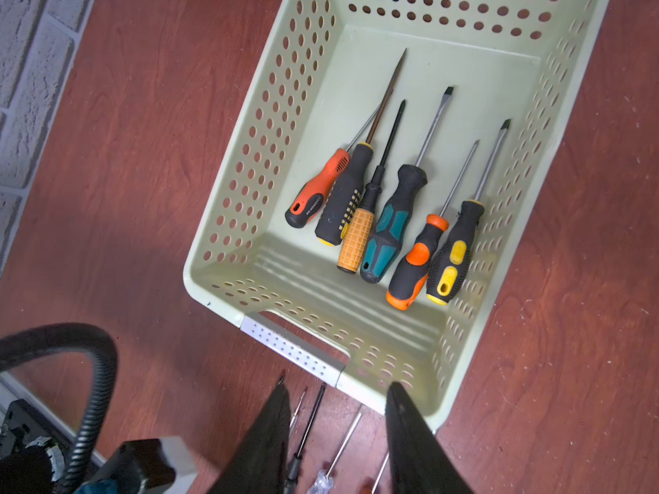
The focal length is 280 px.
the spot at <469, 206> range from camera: 225 mm.
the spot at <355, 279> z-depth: 264 mm.
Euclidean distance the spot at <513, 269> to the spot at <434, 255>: 64 mm.
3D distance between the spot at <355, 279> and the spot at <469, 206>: 116 mm.
